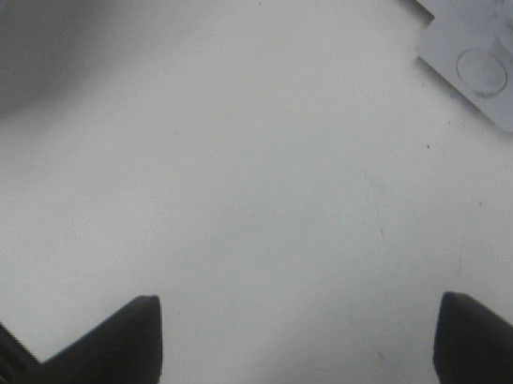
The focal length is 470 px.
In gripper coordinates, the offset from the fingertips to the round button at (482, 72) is 125 millimeters right, 44 millimeters up and 219 millimeters forward.
